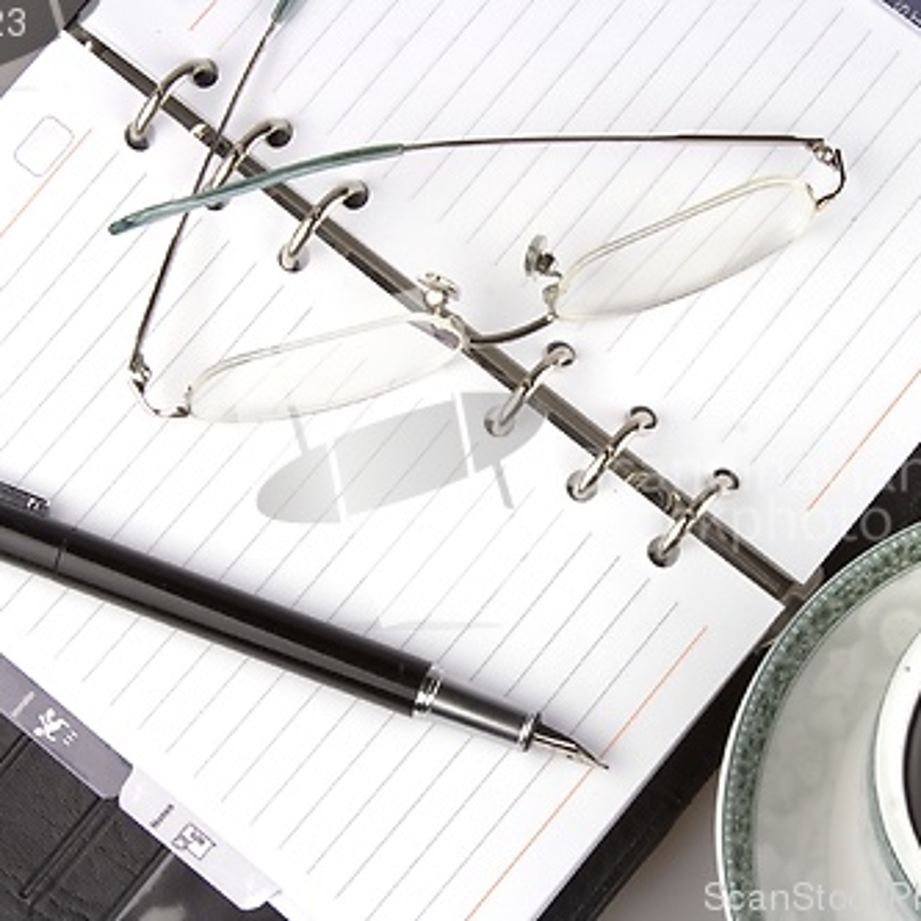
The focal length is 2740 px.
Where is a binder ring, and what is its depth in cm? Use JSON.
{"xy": [609, 454], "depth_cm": 47.2}
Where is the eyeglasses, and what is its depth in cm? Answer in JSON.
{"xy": [432, 300], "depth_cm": 48.2}
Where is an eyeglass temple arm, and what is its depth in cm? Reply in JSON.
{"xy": [446, 145], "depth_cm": 48.6}
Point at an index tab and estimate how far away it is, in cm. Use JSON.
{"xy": [56, 728], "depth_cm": 48.6}
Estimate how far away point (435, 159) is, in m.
0.49
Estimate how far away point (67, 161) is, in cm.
49.6
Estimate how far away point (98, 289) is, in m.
0.49
